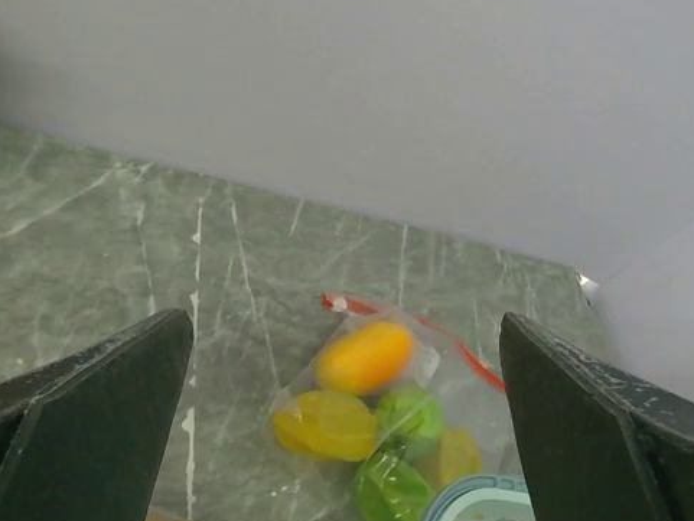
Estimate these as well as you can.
[INFO] nearest to cam (the spot at pixel <162, 68>|the spot at pixel <104, 507>): the spot at pixel <104, 507>
[INFO] camera depth of the spot at pixel <160, 46>: 20.2 inches
[INFO] the spot at pixel <258, 436> / the spot at pixel <81, 422> distance: 16.5 inches
[INFO] the spot at pixel <201, 77> depth (from camera): 21.4 inches
